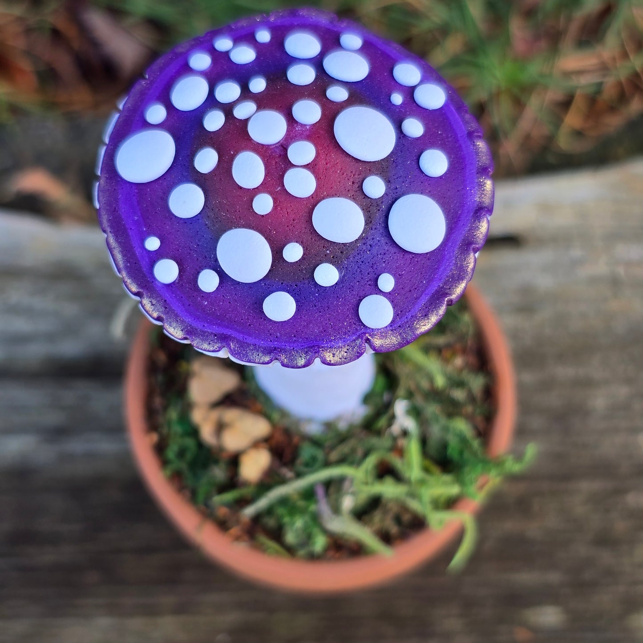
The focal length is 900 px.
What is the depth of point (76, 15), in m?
0.284
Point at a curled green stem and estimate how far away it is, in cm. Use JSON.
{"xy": [299, 487], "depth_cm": 21.0}
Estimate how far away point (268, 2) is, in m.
0.272
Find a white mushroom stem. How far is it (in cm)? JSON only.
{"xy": [319, 388], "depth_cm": 20.0}
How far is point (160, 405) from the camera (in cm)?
22.4
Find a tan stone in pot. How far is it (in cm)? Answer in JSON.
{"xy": [211, 381], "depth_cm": 21.5}
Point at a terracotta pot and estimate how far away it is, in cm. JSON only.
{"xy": [301, 568], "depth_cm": 20.9}
